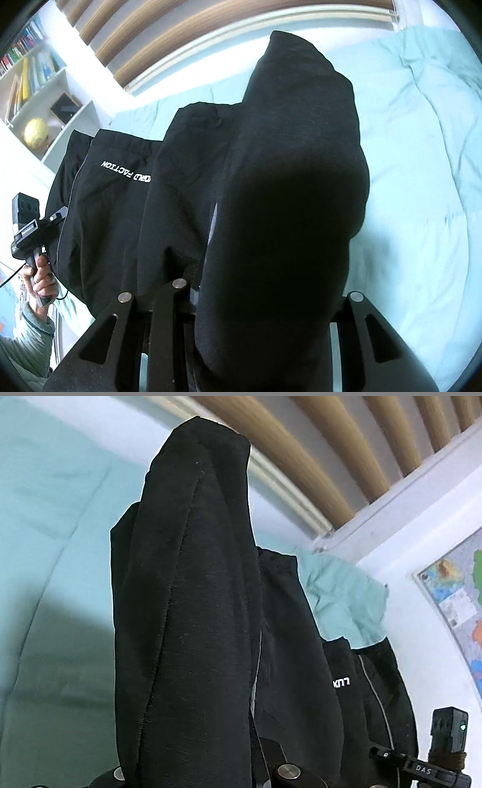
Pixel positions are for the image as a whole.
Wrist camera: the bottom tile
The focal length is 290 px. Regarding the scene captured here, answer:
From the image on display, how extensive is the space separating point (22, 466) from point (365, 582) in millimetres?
1097

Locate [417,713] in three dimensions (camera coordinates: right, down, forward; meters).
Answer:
(0.681, 0.419, 0.895)

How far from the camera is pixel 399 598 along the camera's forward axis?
1108 mm

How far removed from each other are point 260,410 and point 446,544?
886 millimetres

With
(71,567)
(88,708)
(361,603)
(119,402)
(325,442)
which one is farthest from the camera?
(361,603)

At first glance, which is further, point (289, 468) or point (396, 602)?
point (396, 602)

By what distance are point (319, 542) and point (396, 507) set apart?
0.363m

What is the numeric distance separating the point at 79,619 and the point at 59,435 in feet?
1.578

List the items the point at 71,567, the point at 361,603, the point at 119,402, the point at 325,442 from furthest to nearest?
1. the point at 361,603
2. the point at 325,442
3. the point at 119,402
4. the point at 71,567

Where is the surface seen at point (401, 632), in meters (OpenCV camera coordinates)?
(0.650, 0.138, 1.063)

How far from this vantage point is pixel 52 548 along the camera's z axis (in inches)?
15.45

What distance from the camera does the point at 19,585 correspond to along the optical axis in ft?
1.044

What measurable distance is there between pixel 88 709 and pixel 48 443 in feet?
1.874

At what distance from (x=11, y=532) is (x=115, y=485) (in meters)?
0.304

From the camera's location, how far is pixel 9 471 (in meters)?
0.387

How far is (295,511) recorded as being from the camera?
3.372 feet

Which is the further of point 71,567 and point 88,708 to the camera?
point 71,567

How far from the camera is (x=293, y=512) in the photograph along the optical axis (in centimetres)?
102.9

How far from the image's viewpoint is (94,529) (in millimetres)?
489

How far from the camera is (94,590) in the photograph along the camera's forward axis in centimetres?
40.8

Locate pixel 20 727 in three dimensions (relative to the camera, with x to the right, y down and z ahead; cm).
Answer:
(-21.9, 12.8, 21.0)

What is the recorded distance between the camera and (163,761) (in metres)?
0.059
